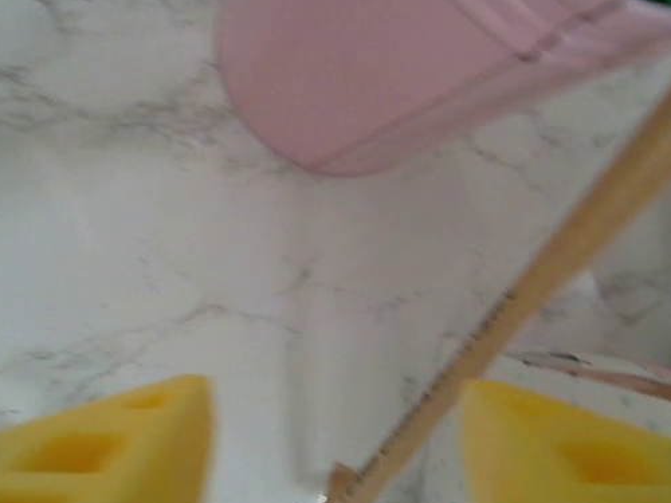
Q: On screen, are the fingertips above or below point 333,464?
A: The fingertips appear above point 333,464 in the camera image.
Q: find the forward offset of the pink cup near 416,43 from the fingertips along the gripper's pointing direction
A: The pink cup near 416,43 is 4.8 cm ahead.
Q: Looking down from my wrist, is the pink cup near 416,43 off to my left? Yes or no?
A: No
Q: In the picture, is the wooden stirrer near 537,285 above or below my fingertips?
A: The wooden stirrer near 537,285 appears above the fingertips in the picture.
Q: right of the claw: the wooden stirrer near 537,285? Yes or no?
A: Yes
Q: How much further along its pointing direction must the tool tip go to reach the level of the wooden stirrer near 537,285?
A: Something like 2.1 cm.
